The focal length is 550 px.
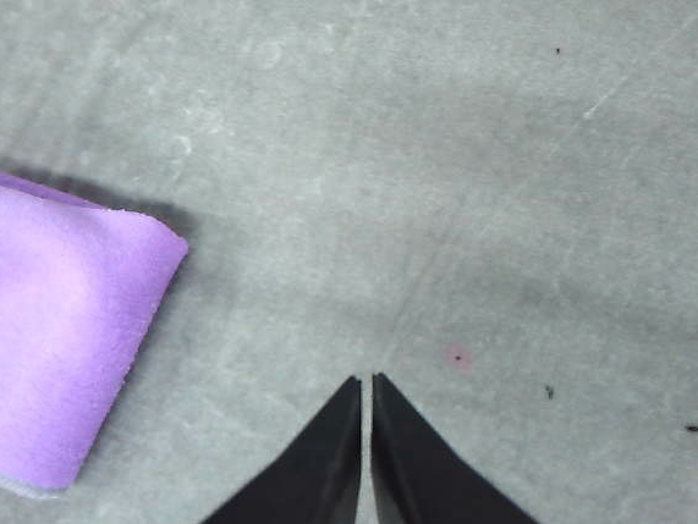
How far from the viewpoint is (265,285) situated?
0.25 meters

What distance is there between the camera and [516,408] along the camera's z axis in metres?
0.22

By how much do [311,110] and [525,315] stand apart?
0.14m

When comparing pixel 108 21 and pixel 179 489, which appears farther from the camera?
pixel 108 21

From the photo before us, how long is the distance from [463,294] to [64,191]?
0.648ft

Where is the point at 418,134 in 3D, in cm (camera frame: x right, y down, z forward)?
(3.2, -5.8, 25.1)

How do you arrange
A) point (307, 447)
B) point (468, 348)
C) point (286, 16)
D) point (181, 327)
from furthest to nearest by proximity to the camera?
point (286, 16)
point (181, 327)
point (468, 348)
point (307, 447)

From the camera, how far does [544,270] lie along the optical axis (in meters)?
0.23

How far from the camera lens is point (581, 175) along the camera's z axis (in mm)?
235

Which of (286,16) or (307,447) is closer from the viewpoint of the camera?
(307,447)

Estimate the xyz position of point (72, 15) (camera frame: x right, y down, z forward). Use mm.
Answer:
(-146, -131, 298)

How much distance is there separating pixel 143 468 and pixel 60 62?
208 mm

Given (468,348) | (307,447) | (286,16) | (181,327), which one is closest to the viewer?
(307,447)

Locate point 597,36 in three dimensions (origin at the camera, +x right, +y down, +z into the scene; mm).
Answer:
(112, -102, 248)

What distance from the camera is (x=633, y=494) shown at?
0.674ft

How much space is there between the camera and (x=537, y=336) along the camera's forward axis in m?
0.22

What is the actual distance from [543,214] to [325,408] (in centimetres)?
16.2

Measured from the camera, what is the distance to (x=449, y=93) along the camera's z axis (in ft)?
0.83

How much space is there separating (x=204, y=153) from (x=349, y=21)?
0.312 ft

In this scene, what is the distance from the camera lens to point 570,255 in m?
0.23

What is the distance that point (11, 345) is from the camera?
243 millimetres

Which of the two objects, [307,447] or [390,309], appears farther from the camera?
[390,309]

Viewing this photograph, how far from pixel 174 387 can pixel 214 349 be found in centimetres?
2.3
